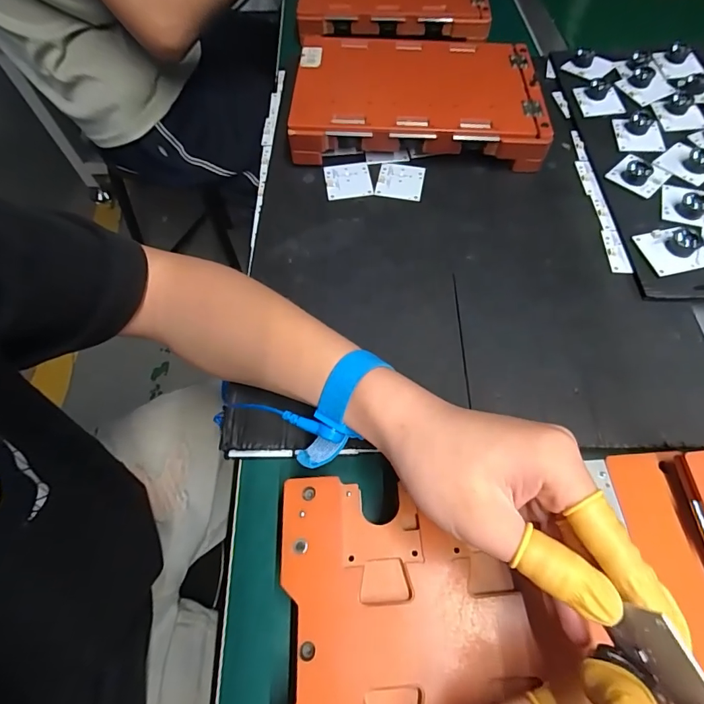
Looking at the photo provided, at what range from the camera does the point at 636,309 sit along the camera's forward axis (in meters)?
0.335

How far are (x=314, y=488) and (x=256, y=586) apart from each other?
7.4 cm

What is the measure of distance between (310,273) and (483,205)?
17.4 cm

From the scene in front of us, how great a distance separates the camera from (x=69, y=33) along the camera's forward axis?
528mm

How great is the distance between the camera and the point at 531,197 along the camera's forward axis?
391 mm

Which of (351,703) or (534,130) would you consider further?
(534,130)

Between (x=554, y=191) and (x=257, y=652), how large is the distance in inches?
17.13

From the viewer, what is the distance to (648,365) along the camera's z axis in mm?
314

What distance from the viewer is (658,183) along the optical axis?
1.231 feet

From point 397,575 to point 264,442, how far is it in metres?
0.118

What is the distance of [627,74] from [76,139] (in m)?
1.348

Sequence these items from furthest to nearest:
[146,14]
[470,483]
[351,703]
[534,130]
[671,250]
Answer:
[146,14]
[534,130]
[671,250]
[351,703]
[470,483]

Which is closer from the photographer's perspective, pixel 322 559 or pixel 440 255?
pixel 322 559

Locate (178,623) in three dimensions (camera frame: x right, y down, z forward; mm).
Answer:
(-176, 275, 472)

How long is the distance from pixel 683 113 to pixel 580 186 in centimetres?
14.9

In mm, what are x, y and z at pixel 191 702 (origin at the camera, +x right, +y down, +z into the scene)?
(-144, 317, 425)

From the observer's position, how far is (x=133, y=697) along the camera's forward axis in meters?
0.395

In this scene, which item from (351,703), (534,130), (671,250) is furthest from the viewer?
(534,130)

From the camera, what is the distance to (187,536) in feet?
1.553

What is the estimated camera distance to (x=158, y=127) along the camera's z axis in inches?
24.48

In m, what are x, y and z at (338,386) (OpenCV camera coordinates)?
(-0.007, 0.018, 0.245)

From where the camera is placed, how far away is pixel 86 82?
0.569 metres

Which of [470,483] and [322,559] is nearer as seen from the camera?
[470,483]
